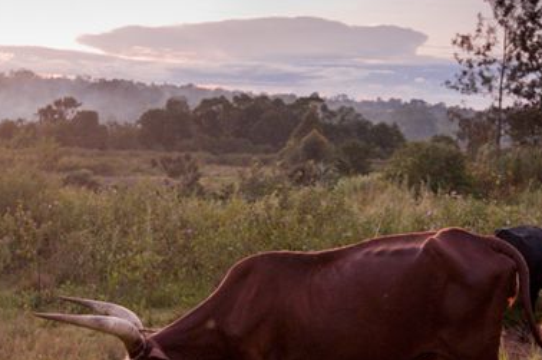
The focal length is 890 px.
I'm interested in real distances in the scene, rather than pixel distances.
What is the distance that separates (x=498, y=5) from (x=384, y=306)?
26.8 metres

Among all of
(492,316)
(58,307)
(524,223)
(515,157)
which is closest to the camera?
(492,316)

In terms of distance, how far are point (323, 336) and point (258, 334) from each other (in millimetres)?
384

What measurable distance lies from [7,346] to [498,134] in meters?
24.6

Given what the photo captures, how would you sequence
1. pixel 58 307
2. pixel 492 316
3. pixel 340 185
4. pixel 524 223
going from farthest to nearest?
1. pixel 340 185
2. pixel 524 223
3. pixel 58 307
4. pixel 492 316

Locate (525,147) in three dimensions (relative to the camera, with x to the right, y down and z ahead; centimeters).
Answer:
(690, -89, 2430)

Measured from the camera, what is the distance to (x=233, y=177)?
3012cm

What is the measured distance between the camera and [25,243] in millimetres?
12197

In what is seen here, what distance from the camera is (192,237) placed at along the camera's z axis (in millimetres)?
12313

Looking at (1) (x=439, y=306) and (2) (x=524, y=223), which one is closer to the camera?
(1) (x=439, y=306)

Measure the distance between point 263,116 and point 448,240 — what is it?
4887 centimetres

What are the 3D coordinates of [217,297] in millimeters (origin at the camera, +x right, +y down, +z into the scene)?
(-328, 719, 5426)

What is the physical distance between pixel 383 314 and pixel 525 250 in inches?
142

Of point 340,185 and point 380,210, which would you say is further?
point 340,185

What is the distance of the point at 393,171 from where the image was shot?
21069mm

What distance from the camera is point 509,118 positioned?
3110 cm

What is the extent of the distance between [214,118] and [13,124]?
468 inches

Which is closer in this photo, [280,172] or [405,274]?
[405,274]

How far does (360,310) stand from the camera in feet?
16.8

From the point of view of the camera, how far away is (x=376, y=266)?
518 cm

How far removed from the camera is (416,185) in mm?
19543

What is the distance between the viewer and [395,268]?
5.12 m

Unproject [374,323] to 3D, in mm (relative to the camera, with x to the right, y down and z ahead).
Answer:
(598, 823, 5084)
